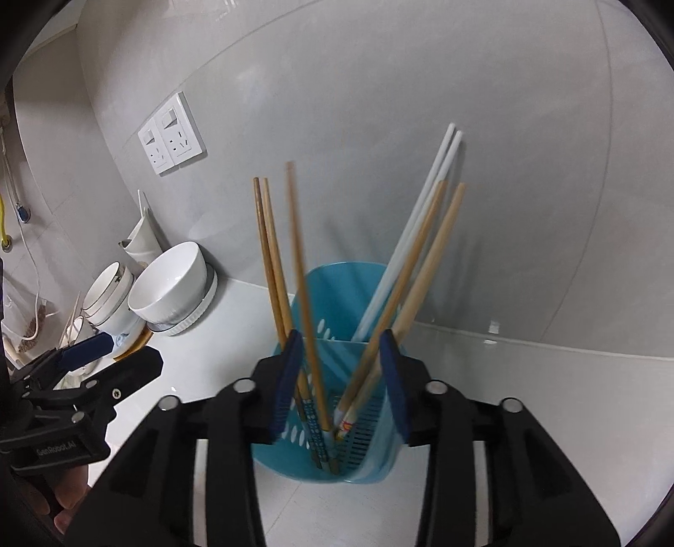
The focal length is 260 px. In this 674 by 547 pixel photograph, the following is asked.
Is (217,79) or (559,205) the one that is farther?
(217,79)

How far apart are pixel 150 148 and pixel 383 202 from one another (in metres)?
0.37

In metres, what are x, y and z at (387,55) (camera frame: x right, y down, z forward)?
(0.029, -0.140, 0.121)

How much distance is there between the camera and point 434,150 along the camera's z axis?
157mm

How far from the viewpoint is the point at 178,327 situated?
36.9 cm

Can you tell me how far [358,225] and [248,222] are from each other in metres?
0.15

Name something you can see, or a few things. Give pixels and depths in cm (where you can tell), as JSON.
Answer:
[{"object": "perforated blue plastic holder", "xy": [337, 278], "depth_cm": 21.9}, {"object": "blurred brown wooden chopstick", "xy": [302, 287]}]

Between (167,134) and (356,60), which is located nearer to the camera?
(356,60)

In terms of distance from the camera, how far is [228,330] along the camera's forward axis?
373 millimetres

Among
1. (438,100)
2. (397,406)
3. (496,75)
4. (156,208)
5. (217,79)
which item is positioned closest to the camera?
(397,406)

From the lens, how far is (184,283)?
359mm

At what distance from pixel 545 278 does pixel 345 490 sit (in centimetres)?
26.7

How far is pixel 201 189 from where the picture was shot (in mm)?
309

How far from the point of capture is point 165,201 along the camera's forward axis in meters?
0.39

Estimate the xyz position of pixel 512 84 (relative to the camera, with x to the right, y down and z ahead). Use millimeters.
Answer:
(101, -113, 98)

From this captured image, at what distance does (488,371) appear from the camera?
0.23 m

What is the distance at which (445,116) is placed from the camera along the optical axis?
0.14m

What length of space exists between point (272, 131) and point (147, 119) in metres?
0.25
